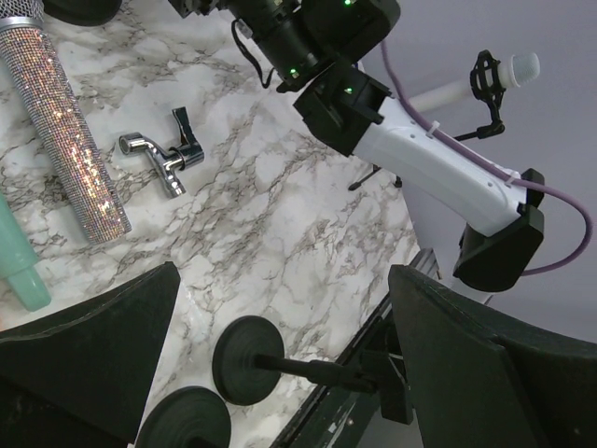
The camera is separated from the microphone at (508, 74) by 574 millimetres.
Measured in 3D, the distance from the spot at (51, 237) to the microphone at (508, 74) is 658 millimetres.
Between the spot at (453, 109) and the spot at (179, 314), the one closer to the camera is the spot at (179, 314).
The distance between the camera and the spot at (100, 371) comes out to 91 millimetres.
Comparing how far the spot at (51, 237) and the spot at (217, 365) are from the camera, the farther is the spot at (217, 365).
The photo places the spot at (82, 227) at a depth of 346 millimetres.
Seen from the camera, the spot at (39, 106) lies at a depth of 302 millimetres.
